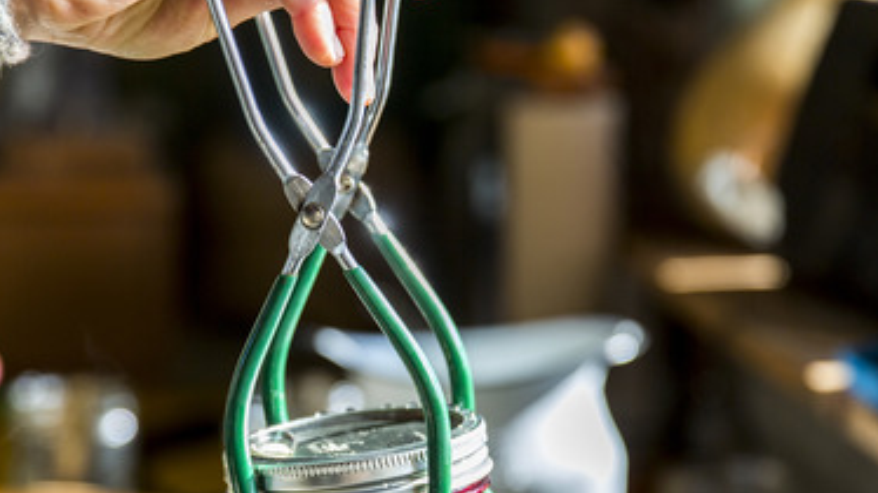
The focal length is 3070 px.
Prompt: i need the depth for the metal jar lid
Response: 0.898 metres.

